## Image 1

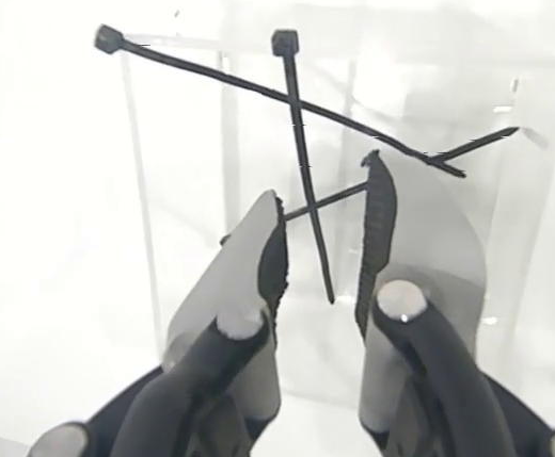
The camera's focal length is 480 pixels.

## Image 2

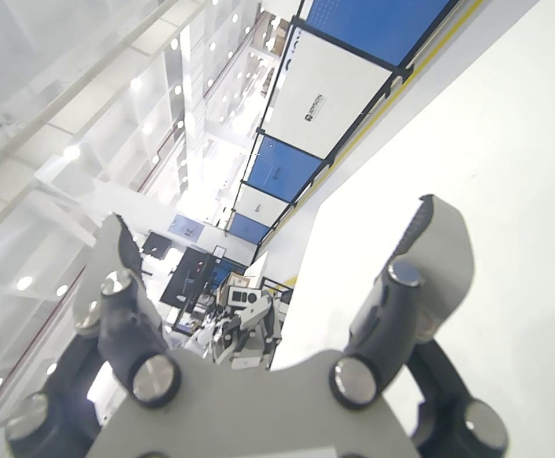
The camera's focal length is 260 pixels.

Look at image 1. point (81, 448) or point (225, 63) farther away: point (225, 63)
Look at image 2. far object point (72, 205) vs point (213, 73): point (213, 73)
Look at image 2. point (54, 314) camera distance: 169.5 in
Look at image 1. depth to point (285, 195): 6.2 in
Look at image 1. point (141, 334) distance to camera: 8.4 in
